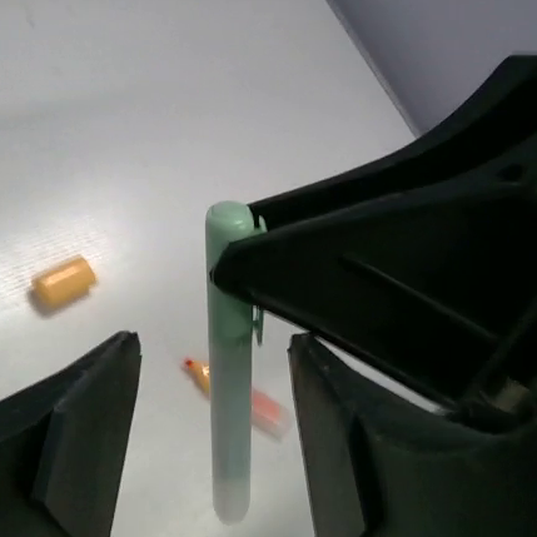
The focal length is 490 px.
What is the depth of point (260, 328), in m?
0.16
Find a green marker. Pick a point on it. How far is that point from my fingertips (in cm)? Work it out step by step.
Where the fingertips would meet: pixel (213, 340), depth ~ 14.9 cm
Green marker: pixel (230, 220), depth ~ 13.8 cm
Ahead = object depth - fingertip depth = 13.8 - 14.9 = -1.1 cm
Right of the fingertips ~ 0.5 cm
Down from the fingertips ~ -3.5 cm
Total distance = sqrt(ahead**2 + right**2 + down**2) = sqrt((-1.1)**2 + 0.5**2 + (-3.5)**2) = 3.7 cm
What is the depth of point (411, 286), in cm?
13.3
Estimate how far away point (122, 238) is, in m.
0.39
